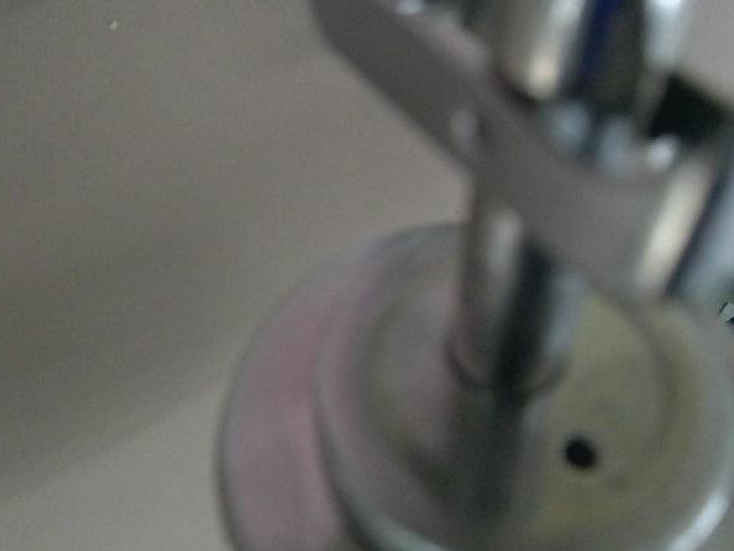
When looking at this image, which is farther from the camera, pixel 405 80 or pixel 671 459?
pixel 671 459

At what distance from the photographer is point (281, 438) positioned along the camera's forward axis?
111 millimetres

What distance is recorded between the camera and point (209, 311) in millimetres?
329

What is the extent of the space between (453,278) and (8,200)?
177mm

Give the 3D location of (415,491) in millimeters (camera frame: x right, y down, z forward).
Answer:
(8, 36, 99)

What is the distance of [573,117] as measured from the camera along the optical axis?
0.198 ft

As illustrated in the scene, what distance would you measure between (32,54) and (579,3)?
18.0 centimetres

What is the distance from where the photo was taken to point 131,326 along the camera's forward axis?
30.3 cm

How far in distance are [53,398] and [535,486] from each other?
0.285 m

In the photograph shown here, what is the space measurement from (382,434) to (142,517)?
460 millimetres

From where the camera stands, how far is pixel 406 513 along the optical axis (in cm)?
9.7

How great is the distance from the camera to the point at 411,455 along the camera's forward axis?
0.335ft

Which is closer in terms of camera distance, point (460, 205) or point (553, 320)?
point (553, 320)

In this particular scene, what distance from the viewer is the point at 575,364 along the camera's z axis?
10.9 cm

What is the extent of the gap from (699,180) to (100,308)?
0.898ft

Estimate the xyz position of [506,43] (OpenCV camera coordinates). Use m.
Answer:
(0.014, -0.024, 0.062)

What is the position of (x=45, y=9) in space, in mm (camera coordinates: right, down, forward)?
(-92, -76, 177)

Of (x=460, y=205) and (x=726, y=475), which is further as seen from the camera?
(x=460, y=205)

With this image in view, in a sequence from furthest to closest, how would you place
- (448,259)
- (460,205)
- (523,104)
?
(460,205) → (448,259) → (523,104)

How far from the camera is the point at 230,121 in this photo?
24.2cm

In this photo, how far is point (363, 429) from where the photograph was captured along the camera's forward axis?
104 millimetres

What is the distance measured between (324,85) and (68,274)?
132 millimetres

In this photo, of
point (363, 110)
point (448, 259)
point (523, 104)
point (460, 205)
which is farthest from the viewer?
point (460, 205)
